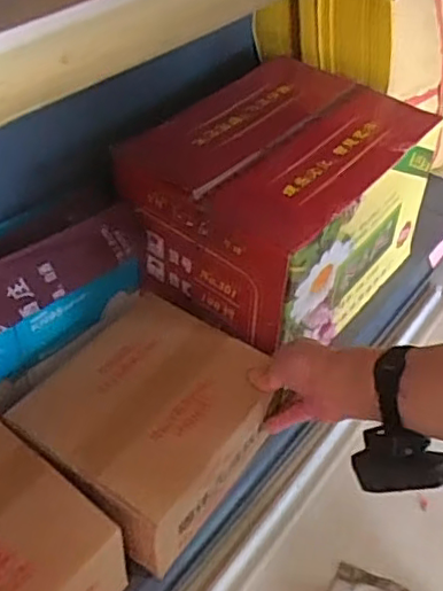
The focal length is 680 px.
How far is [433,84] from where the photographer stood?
81.3 centimetres

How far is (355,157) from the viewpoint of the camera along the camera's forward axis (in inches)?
27.11

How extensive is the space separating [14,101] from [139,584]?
46.1cm

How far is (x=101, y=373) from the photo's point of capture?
65.5 cm

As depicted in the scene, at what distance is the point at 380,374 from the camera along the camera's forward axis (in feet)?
1.67

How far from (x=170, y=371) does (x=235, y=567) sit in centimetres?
25.4

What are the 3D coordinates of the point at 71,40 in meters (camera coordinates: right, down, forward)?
(-0.068, -0.116, 0.300)

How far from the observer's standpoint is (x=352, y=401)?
55.3cm

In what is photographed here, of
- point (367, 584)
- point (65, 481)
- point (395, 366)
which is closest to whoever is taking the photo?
point (395, 366)

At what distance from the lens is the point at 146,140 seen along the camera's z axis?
27.12 inches

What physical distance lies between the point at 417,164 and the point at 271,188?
19.0 centimetres

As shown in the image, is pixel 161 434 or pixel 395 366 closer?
pixel 395 366

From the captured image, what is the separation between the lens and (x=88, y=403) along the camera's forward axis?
64.3 cm

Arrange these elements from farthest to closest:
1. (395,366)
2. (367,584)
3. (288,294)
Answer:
(367,584), (288,294), (395,366)

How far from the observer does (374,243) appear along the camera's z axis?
29.28 inches

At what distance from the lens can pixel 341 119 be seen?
722 mm

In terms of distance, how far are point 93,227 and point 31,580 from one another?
1.014 ft

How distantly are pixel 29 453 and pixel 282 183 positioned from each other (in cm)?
33.3

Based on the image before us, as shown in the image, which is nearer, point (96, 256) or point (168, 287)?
point (96, 256)

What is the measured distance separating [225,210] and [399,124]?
0.768 feet

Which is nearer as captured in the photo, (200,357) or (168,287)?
(200,357)

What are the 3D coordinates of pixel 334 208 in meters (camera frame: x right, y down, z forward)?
(0.108, -0.084, 0.640)

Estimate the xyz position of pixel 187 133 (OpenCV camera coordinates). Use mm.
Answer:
(-35, -169, 692)
